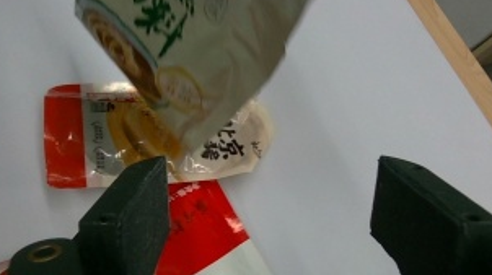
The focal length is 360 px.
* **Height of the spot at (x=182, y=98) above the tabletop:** 8.5 cm
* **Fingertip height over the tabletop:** 13.9 cm
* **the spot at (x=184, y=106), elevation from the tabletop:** 8.1 cm
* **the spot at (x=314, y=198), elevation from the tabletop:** 0.0 cm
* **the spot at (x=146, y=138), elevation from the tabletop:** 2.4 cm
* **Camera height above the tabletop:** 23.7 cm
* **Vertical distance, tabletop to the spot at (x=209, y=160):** 1.7 cm
